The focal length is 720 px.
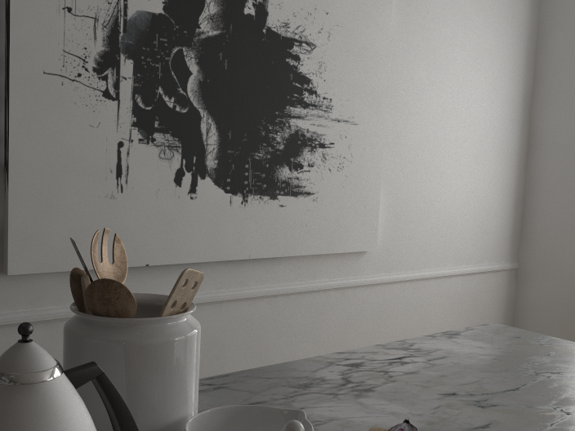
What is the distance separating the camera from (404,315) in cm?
333

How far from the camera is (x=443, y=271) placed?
3.47 metres

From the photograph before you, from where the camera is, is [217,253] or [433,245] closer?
[217,253]

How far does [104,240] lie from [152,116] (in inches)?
55.6

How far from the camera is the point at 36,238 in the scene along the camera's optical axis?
217cm

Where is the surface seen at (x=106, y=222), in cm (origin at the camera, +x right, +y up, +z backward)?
(-57, -2, -230)

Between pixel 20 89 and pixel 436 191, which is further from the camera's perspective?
pixel 436 191

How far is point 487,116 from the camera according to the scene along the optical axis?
3574 millimetres

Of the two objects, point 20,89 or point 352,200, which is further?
point 352,200

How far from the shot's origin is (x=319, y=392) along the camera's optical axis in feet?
4.17

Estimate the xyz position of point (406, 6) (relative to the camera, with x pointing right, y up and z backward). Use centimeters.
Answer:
(51, 90, -313)

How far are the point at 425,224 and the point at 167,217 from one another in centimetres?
139

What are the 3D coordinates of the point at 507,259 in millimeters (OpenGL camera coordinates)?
(1173, -233, -3815)

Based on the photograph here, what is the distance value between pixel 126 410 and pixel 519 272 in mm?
3402

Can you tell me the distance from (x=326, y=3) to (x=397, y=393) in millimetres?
1882

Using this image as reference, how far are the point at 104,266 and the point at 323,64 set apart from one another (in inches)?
77.1

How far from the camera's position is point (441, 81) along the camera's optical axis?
3328 mm

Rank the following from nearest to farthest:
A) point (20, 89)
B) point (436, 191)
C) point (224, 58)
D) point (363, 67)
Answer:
point (20, 89), point (224, 58), point (363, 67), point (436, 191)

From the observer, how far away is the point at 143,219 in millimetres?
2384

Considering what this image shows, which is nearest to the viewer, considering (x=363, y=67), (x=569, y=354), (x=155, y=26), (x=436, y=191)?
(x=569, y=354)

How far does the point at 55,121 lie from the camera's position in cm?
217

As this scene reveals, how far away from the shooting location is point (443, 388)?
1.32 meters

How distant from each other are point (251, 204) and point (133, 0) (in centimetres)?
81
